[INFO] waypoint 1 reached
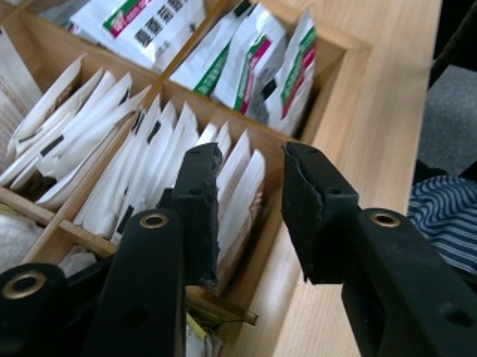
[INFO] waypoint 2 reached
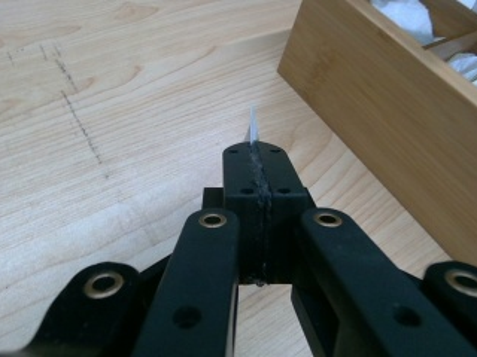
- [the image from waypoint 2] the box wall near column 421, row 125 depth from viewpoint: 17.4 centimeters
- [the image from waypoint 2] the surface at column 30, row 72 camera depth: 20.7 centimeters
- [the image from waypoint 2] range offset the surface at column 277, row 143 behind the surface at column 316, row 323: 13.9 centimeters
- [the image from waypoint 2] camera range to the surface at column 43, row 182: 16.9 centimeters
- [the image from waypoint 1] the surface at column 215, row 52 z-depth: 15.4 centimeters
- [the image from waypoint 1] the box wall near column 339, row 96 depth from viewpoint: 15.1 centimeters
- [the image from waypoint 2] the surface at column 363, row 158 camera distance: 21.4 centimeters
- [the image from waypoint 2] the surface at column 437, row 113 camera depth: 16.4 centimeters
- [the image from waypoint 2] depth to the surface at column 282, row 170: 10.1 centimeters
